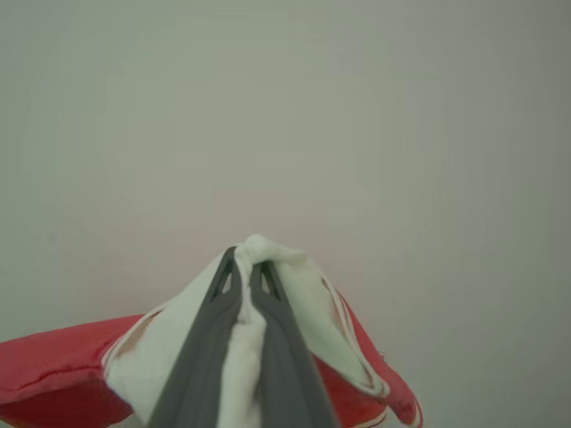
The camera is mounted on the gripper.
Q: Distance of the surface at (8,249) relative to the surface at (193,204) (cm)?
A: 31.7
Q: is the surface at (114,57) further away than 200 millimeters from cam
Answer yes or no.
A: yes
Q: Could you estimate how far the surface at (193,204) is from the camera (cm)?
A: 29.9
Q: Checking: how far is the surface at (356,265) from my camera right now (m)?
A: 0.287
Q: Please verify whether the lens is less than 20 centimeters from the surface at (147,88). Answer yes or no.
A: no
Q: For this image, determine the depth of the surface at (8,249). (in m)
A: 0.367
